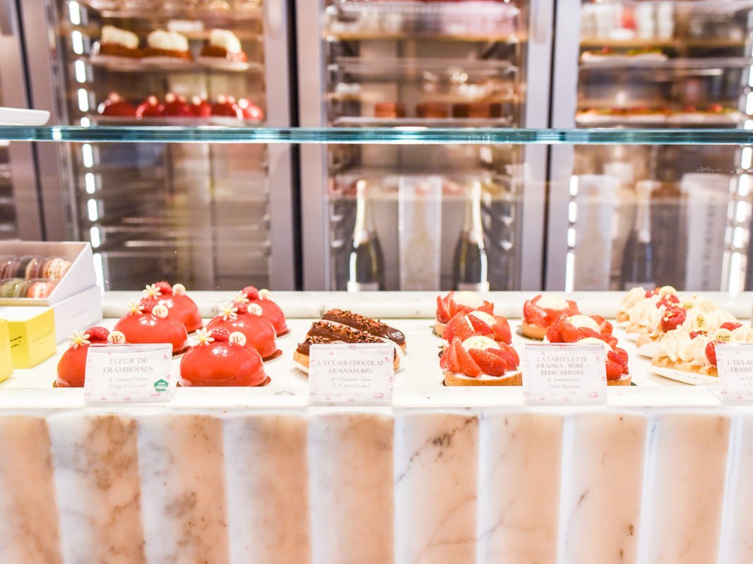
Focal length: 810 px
Query: Is it the price label card at (128, 373) or the chocolate éclair at (334, 337) that's closer to the camera? Answer in JSON.
Result: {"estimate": "price label card"}
Query: Compare the depth of the champagne bottle at (364, 248) and the red domed pastry at (222, 361). Which is farther? Answer in JSON.
Result: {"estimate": "champagne bottle"}
Query: Where along the depth axis is the point at (607, 472), counting from the camera, in inches? Answer in JSON.
Result: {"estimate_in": 27}
